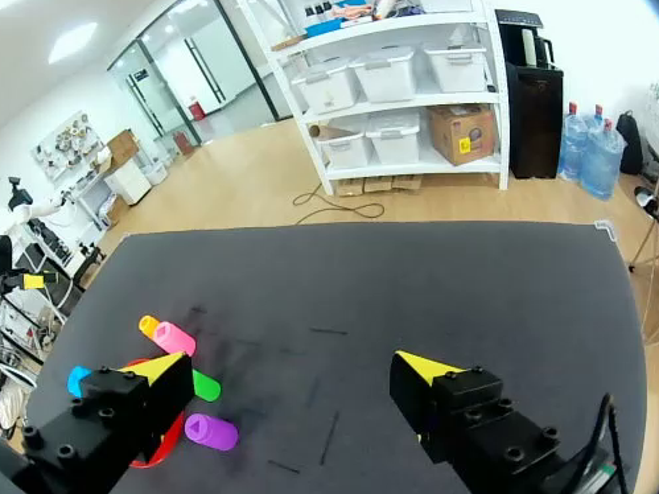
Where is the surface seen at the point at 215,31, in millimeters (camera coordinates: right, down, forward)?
(-1455, -3033, 2763)

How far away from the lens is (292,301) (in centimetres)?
35.9

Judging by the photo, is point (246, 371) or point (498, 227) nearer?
point (246, 371)

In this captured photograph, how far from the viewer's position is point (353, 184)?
1.713 m

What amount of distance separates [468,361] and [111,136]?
506.8 centimetres

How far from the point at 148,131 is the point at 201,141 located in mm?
1055

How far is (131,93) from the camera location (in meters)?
3.389

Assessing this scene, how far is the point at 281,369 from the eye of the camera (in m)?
0.296

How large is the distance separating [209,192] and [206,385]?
2.596 meters

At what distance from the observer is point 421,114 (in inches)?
57.30

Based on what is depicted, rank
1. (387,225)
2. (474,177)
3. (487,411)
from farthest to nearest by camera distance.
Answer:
1. (474,177)
2. (387,225)
3. (487,411)

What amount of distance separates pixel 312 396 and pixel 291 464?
3.07 inches

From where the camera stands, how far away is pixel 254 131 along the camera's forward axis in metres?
3.428

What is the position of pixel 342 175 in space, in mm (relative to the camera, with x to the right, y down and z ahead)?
(83, -429, 1633)

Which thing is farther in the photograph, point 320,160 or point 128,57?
point 128,57

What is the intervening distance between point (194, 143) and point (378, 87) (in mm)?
4011

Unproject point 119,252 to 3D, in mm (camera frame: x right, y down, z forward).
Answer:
(-625, 11, 666)

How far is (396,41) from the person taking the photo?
1.283 metres

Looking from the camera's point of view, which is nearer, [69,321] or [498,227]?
[498,227]

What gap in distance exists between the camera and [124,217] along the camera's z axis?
3.135 metres

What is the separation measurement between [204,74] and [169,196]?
2.085 metres

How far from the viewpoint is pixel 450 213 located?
1372 millimetres

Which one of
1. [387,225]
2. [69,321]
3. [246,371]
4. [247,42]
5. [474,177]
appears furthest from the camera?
[247,42]
